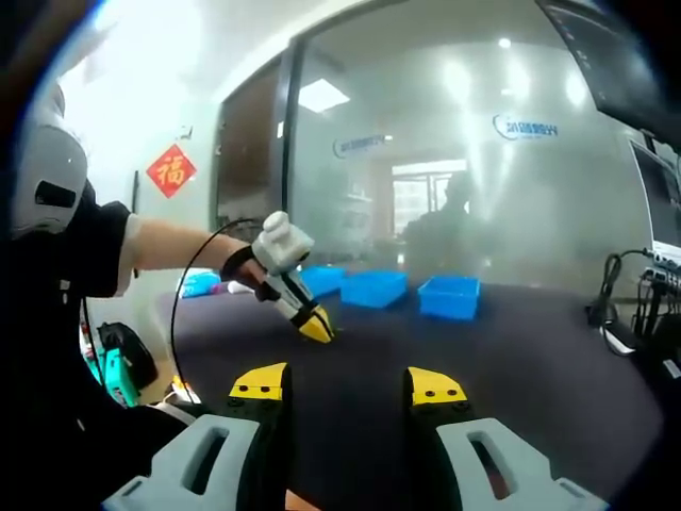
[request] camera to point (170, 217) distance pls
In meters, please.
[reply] Around 1.287 m.
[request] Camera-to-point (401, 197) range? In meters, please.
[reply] Around 0.755 m.
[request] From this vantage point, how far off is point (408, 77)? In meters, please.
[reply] Around 0.645 m.
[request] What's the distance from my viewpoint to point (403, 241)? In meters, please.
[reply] Around 0.775 m.
